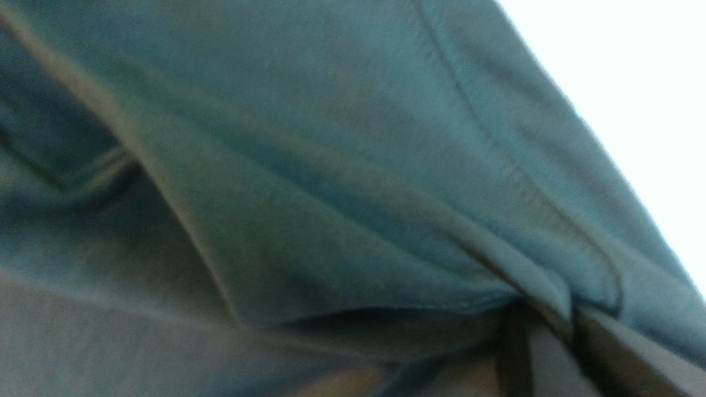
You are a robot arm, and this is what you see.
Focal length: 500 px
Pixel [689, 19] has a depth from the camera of 0.148 metres.
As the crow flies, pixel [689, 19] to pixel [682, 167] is 0.044 metres.
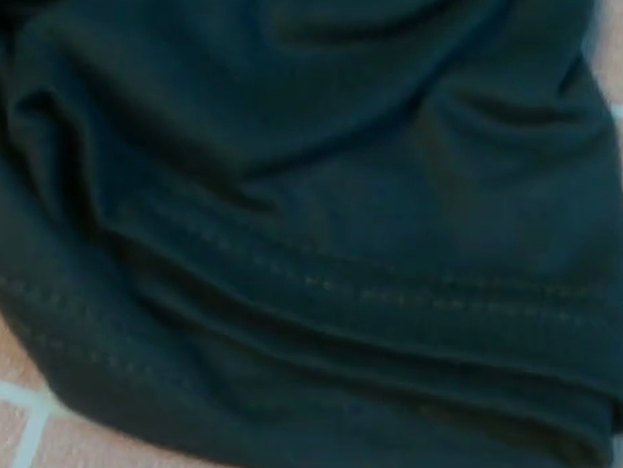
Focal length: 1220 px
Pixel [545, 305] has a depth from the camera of 0.189 metres.
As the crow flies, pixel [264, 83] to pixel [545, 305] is 0.055 metres.
